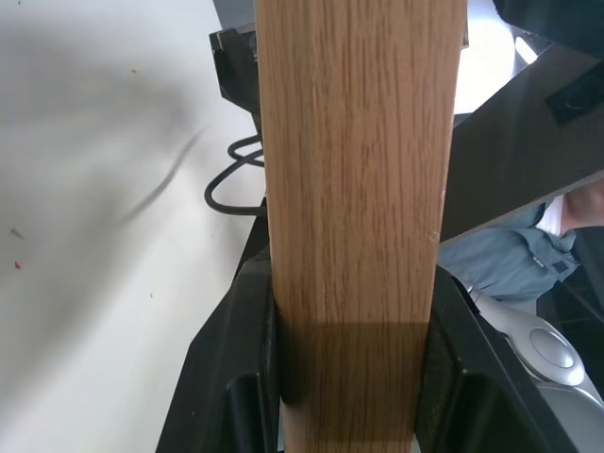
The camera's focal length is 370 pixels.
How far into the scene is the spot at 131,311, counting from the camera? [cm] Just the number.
22
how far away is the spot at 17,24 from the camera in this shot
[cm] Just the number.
18
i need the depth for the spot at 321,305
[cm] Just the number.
6
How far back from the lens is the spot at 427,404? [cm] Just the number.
7
